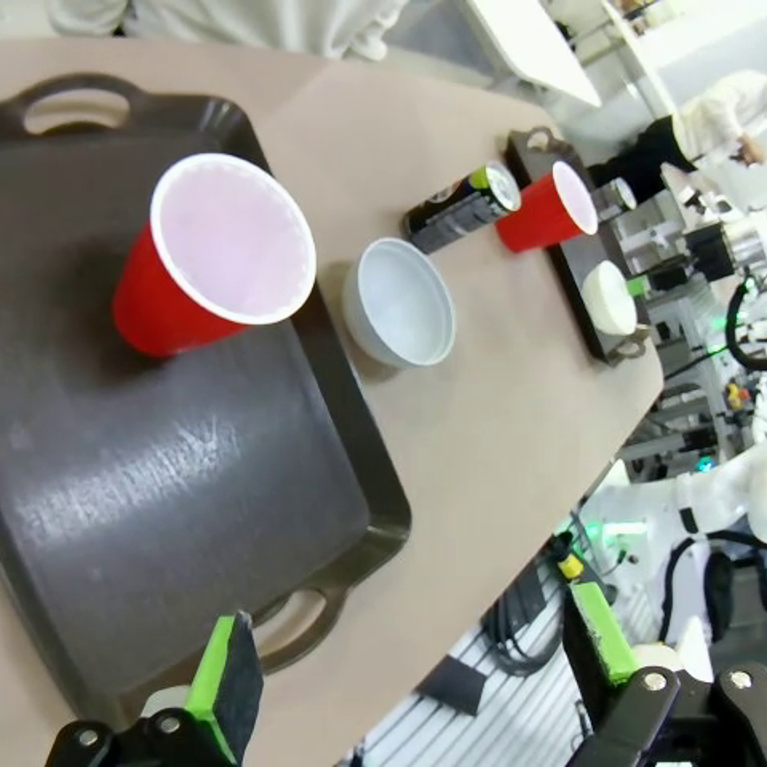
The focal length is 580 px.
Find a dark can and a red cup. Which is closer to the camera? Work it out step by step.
Dark can: pixel (486, 195), depth ≈ 51.4 cm
Red cup: pixel (558, 208), depth ≈ 64.9 cm
Compare the depths: 51.4 < 64.9
Answer: dark can
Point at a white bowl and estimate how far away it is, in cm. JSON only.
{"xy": [398, 304], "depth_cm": 51.8}
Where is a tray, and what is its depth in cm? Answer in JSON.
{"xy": [152, 496], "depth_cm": 34.5}
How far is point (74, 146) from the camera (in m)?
0.341
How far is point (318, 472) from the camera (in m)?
0.454
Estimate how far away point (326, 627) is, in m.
0.362
